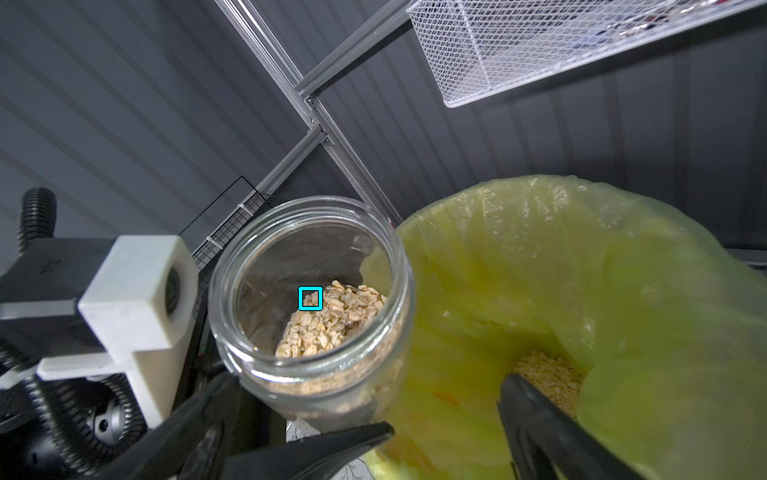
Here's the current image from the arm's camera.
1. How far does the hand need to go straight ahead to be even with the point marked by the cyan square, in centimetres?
6
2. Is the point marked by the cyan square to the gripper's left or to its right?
left
